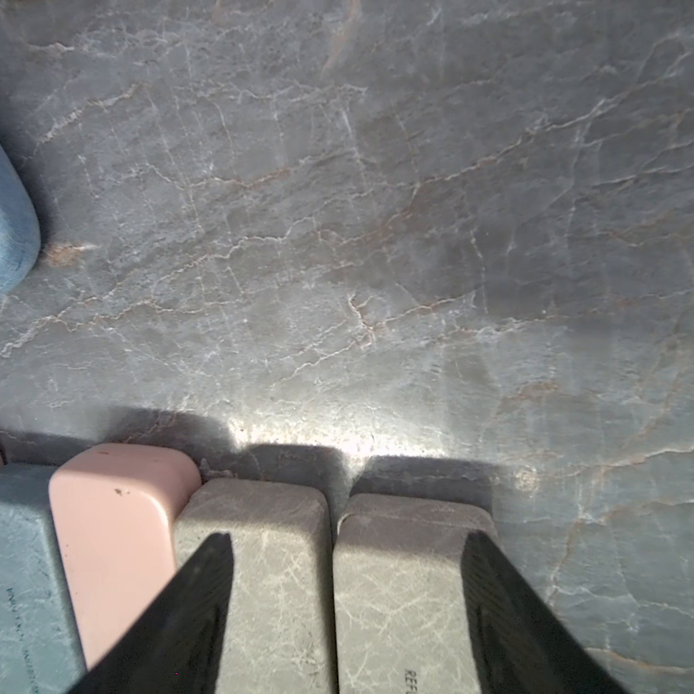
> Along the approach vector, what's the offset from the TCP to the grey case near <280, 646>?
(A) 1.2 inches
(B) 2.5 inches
A
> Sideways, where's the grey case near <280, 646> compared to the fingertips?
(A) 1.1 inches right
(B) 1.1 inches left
B
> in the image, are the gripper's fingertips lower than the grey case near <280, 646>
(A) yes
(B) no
B
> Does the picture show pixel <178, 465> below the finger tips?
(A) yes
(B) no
B
